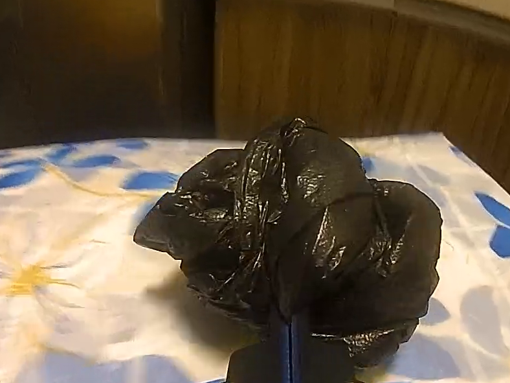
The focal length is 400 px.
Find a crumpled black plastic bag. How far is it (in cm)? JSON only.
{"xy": [299, 216], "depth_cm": 11.9}
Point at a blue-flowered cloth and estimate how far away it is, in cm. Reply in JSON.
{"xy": [33, 378], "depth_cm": 12.7}
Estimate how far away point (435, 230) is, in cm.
13.1
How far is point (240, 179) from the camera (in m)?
0.135
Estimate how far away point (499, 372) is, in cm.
15.8
